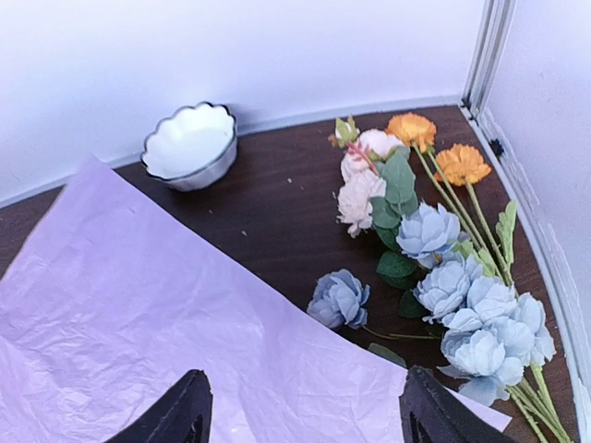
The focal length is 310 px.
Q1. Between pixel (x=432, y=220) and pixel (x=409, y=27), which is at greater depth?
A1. Pixel (x=409, y=27).

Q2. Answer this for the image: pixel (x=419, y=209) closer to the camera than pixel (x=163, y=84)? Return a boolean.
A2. True

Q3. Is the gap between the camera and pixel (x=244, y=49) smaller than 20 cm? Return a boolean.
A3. False

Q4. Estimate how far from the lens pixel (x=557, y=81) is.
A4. 25.4 cm.

